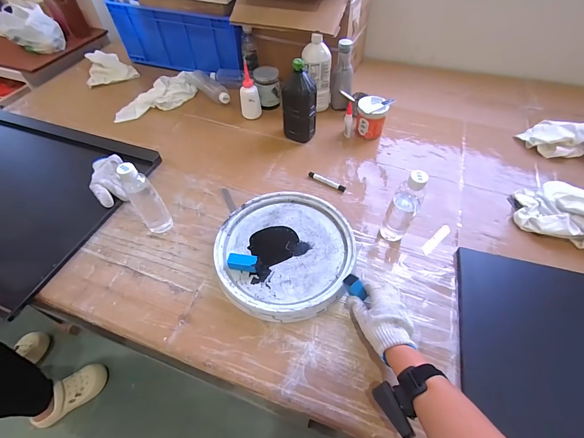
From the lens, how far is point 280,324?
1.907 feet

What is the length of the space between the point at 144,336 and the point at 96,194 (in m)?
0.38

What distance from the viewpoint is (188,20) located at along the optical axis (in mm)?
1056

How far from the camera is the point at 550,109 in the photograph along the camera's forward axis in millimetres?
1123

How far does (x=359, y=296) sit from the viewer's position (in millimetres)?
577

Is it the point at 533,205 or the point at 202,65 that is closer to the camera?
the point at 533,205

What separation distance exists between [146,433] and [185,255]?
947mm

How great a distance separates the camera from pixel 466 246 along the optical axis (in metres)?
0.70

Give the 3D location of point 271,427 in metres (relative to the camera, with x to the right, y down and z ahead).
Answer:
(-0.079, 0.783, 1.151)

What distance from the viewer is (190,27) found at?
107.1cm

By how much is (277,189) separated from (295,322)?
0.36m

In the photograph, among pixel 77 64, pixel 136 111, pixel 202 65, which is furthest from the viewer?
pixel 77 64

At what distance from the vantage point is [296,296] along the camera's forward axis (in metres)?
0.59

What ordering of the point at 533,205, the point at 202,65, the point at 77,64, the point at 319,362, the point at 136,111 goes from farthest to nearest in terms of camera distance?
the point at 77,64
the point at 202,65
the point at 136,111
the point at 533,205
the point at 319,362

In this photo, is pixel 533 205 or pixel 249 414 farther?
pixel 249 414

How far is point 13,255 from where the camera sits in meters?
0.69

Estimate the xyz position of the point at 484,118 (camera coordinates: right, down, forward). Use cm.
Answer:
(66.5, -34.7, 105.9)

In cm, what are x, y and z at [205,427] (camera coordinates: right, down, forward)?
(-33.5, 80.4, 117.9)

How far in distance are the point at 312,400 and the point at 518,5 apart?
1.51 m

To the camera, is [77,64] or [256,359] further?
[77,64]

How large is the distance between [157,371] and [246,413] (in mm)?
411

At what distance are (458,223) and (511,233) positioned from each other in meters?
0.12

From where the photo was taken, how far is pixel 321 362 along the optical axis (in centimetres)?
53.9
